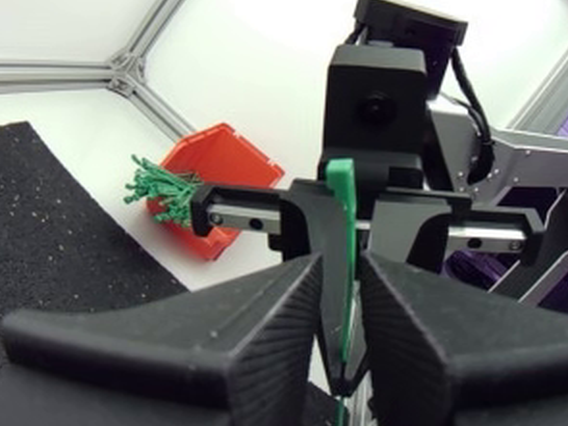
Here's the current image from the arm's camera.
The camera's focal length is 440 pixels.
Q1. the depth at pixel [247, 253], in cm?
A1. 73.4 cm

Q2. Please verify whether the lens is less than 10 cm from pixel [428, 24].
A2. no

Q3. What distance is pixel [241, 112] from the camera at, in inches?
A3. 34.0 in

